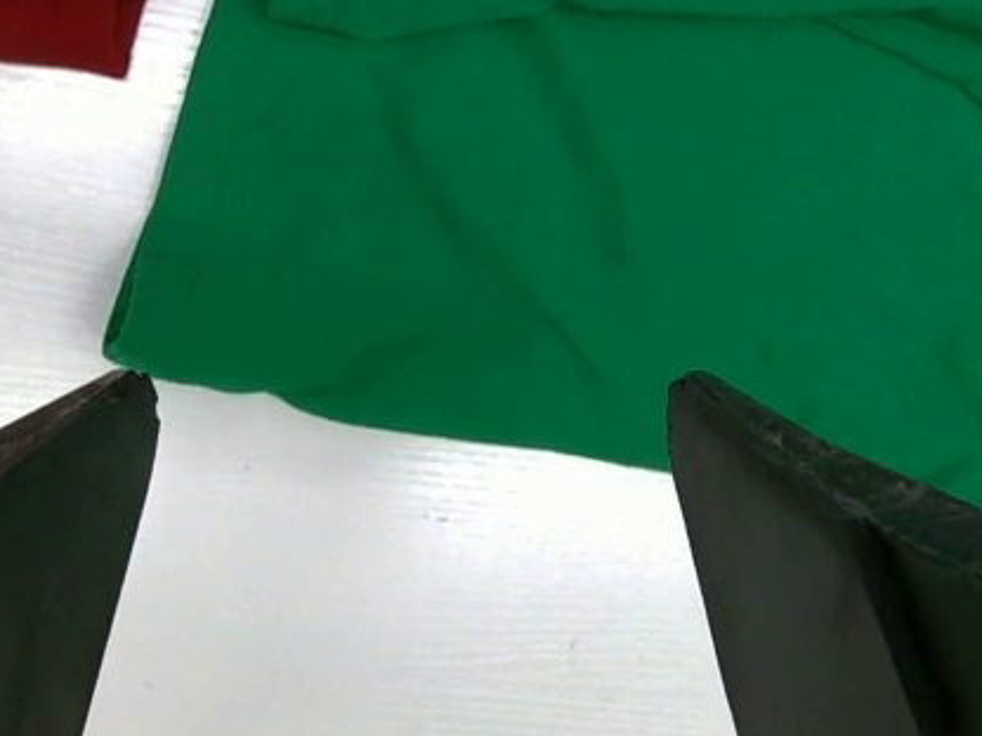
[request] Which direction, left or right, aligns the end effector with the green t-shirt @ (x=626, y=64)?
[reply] right
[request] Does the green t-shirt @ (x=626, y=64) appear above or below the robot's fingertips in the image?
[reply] above
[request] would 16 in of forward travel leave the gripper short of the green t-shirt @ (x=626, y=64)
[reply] no
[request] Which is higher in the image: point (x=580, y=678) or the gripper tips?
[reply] the gripper tips
